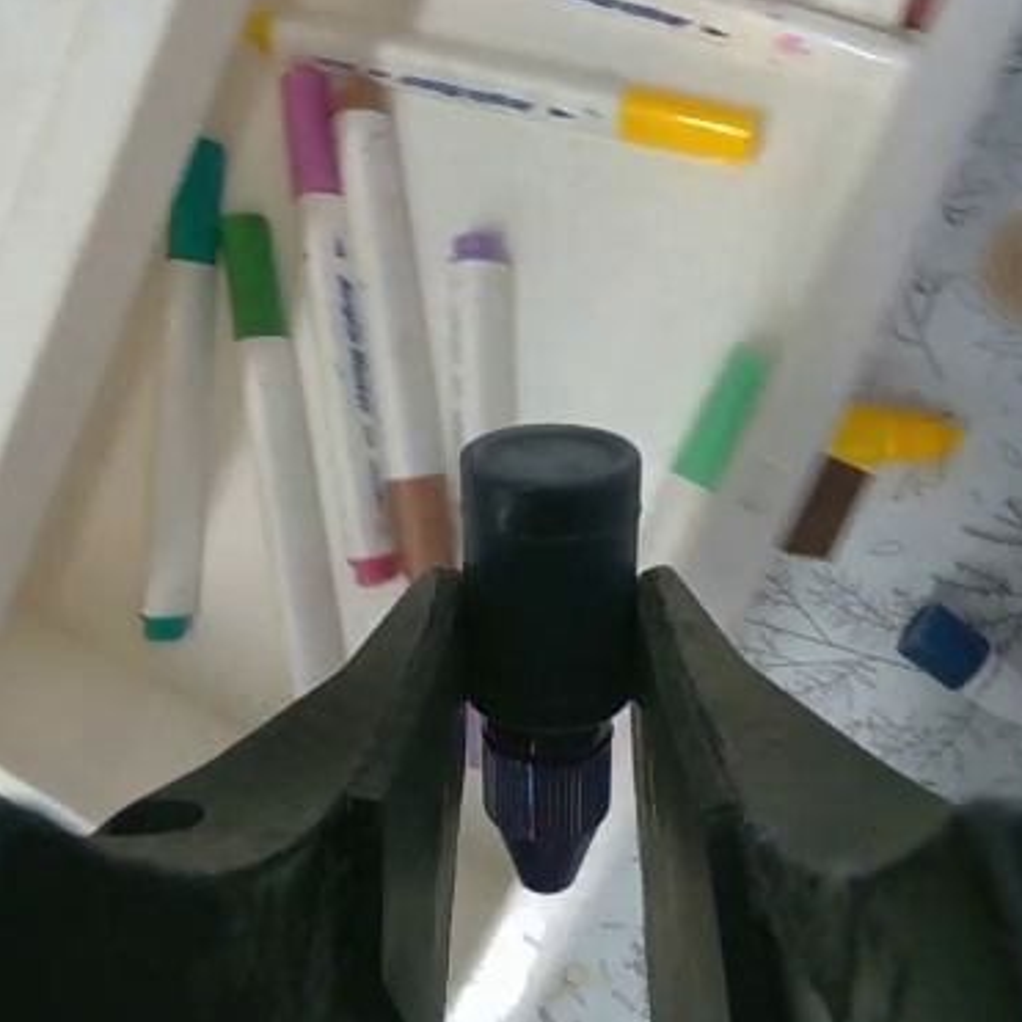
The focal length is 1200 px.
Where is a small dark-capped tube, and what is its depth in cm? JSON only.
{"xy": [549, 472], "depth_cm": 12.9}
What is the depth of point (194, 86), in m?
0.216
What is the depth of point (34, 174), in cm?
20.7
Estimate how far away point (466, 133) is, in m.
0.279
